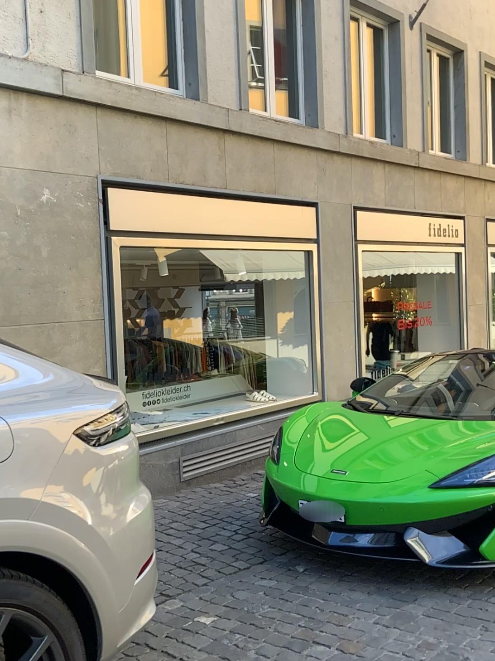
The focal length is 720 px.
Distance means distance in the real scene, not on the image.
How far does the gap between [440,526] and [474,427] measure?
0.69 meters

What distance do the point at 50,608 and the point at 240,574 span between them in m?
2.01

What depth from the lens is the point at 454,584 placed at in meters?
3.72

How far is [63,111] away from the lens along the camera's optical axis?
4811mm

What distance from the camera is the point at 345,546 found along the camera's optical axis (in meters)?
4.27

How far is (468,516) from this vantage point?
3758 mm

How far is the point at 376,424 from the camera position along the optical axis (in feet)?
15.0

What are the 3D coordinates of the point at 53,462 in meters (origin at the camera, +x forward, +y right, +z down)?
(2.19, -0.58, 0.39)

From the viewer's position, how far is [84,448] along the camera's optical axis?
2319 mm

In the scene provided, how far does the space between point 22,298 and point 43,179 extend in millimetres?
797

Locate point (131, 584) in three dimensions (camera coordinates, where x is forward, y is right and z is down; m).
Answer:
(2.47, -0.39, 0.85)

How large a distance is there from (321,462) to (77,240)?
7.35 ft

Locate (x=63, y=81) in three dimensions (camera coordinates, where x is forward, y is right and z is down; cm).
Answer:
(472, -120, -163)

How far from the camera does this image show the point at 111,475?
93.7 inches

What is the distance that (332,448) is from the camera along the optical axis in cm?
427

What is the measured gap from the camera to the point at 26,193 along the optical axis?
4711 mm
